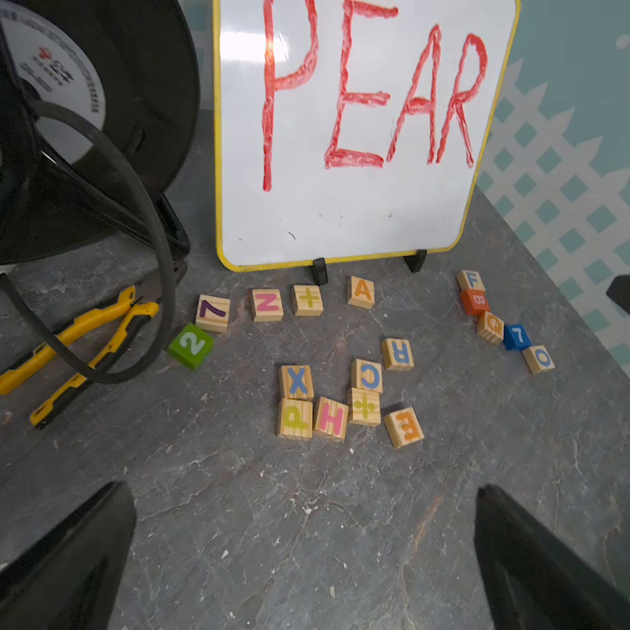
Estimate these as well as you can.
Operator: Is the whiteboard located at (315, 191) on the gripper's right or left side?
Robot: Right.
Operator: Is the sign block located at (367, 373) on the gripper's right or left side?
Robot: Right.
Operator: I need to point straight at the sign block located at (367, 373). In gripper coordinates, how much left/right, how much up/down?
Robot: Right 2.7 in, then down 5.2 in.
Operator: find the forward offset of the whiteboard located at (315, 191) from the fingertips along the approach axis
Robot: 12.2 in.
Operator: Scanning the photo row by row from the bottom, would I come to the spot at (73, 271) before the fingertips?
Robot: No.
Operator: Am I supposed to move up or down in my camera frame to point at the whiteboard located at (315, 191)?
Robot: Up.
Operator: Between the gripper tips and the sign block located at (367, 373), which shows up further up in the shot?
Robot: The sign block located at (367, 373).
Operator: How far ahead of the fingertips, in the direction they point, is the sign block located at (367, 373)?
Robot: 9.1 in.
